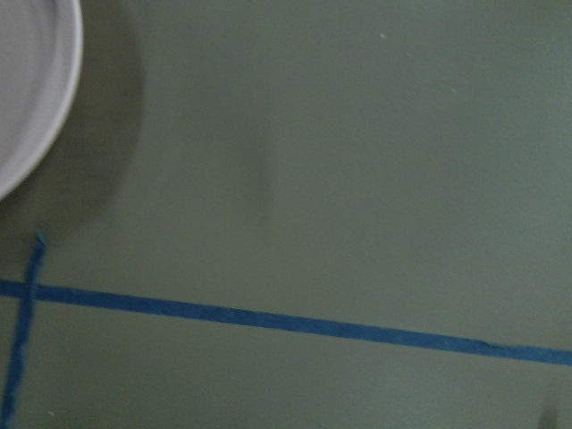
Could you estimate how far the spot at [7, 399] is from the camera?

25.2 centimetres

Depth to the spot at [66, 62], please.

23.7 centimetres

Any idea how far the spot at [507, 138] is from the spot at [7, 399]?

35.8 centimetres

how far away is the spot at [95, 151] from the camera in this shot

25.4 centimetres

